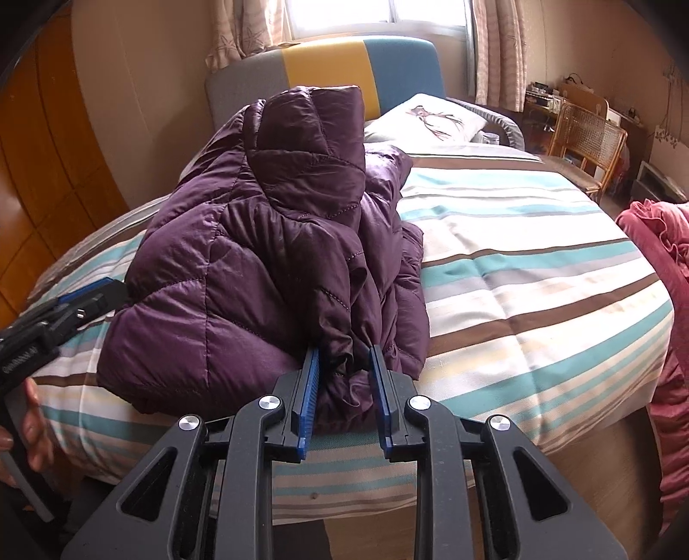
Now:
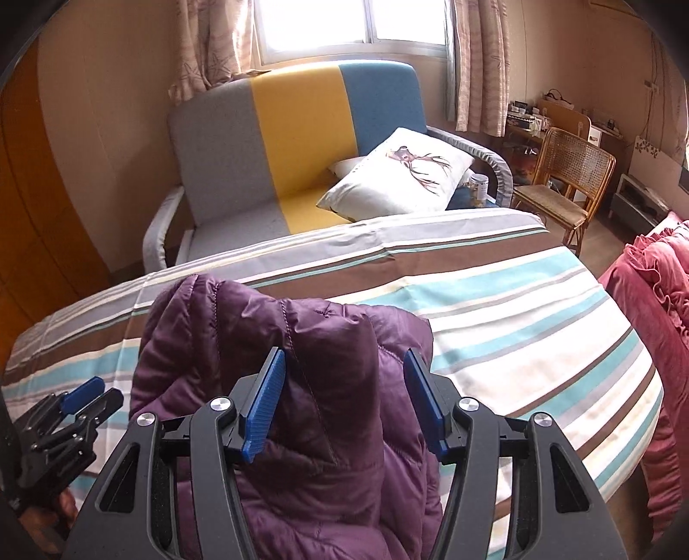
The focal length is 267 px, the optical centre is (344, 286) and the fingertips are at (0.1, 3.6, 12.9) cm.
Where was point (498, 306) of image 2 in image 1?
[487, 190]
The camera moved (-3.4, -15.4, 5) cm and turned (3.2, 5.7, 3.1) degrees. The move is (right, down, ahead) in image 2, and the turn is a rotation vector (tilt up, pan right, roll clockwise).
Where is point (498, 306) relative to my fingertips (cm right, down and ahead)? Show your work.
Same point in image 1: (487, 190)
Lens distortion: too large to triangulate
Estimated depth ≈ 30.1 cm
Right of the camera ≈ 19.8 cm
Down from the camera ≈ 2.5 cm
Offset = (right, down, depth) - fingertips = (19.8, 2.5, 30.1) - (0.1, 3.6, 12.9) = (19.7, -1.1, 17.2) cm
Between the fingers? no
